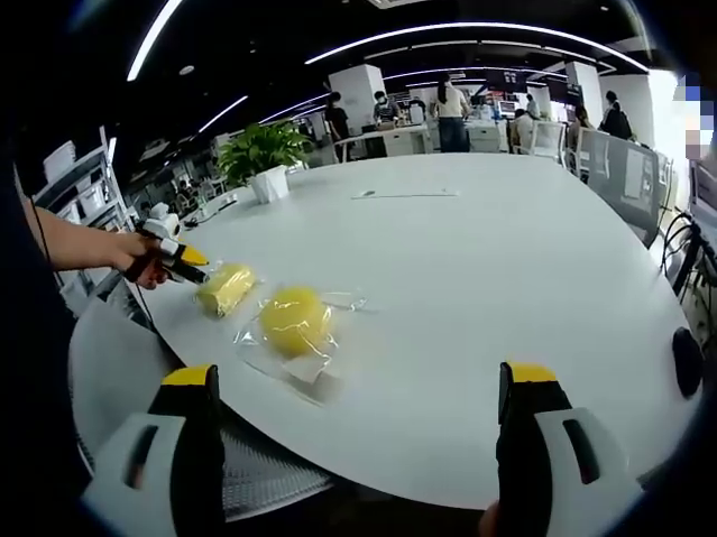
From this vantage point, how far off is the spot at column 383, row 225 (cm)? 46.0 cm.
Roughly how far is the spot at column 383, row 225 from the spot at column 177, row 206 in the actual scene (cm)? 628.2 cm.
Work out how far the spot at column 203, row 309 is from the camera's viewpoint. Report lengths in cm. 35.6 cm.
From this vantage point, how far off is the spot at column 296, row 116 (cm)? 500.1 cm.
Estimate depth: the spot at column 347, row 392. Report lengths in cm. 19.3 cm.
